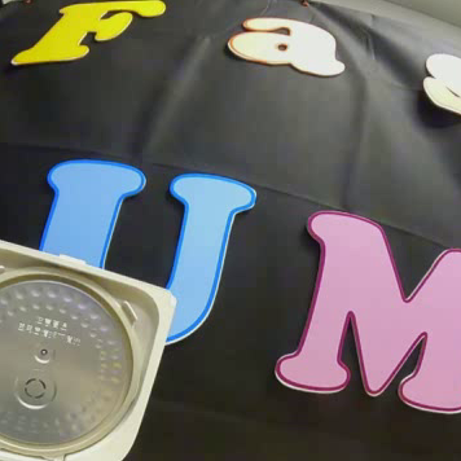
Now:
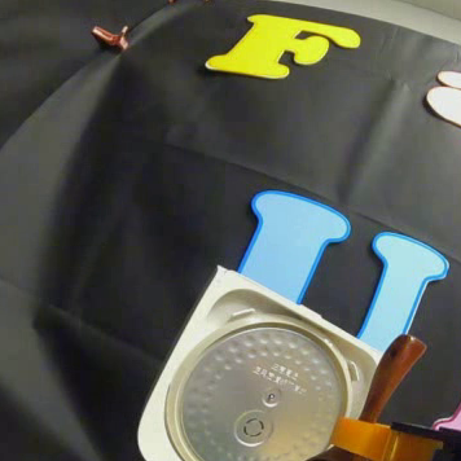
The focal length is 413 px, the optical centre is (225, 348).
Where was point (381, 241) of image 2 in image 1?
[179, 184]
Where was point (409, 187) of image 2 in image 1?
[209, 128]
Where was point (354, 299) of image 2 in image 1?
[158, 247]
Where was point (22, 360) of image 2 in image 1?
out of view
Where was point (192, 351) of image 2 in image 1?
out of view
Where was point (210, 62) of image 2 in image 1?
[16, 58]
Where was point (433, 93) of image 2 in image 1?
[236, 40]
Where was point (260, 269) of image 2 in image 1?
[60, 237]
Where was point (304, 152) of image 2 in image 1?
[98, 118]
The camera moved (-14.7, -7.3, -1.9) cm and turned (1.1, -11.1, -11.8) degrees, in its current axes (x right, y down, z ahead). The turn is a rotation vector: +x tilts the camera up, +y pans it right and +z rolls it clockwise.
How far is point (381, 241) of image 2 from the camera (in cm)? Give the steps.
Same point in image 1: (179, 184)
Lens distortion: too large to triangulate
Depth by eye: about 60.7 cm
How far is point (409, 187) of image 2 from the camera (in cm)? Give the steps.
Same point in image 1: (209, 128)
Lens distortion: too large to triangulate
Depth by eye: about 61.2 cm
